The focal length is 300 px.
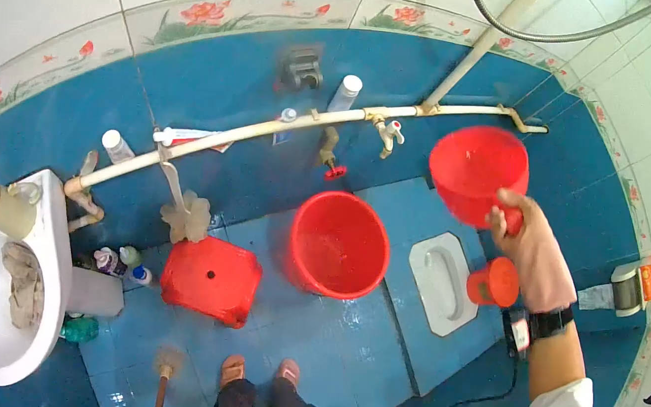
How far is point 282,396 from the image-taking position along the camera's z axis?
0.96 metres

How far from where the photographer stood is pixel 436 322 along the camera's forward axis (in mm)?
1354

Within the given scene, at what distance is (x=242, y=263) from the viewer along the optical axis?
3.234ft

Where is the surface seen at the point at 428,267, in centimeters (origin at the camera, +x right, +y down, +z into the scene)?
(54.0, 31.4, 148.1)

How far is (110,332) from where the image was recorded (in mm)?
892

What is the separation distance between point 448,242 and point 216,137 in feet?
4.35

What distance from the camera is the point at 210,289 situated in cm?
90.7

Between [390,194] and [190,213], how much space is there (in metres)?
0.99

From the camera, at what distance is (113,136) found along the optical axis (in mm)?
404

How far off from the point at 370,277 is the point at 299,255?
0.850 ft

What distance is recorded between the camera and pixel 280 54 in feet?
1.52

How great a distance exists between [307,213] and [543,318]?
2.447 ft

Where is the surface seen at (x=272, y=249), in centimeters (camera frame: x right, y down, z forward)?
(-23.5, 19.9, 131.1)

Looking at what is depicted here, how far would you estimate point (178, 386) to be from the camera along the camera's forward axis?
0.91 meters

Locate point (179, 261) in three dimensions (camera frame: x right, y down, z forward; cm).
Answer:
(-48.5, 18.4, 91.5)

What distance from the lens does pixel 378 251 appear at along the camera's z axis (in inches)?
39.96

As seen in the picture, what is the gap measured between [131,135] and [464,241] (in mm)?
1556

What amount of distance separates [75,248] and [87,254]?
2.28 inches
